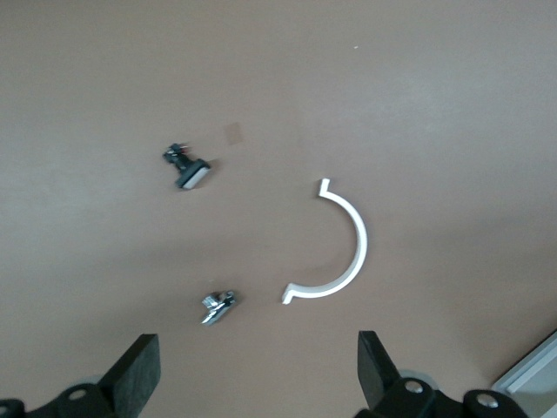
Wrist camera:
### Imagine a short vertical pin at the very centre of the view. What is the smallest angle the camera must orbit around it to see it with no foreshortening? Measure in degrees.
85

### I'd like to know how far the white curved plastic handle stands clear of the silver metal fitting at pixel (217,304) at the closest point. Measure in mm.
71

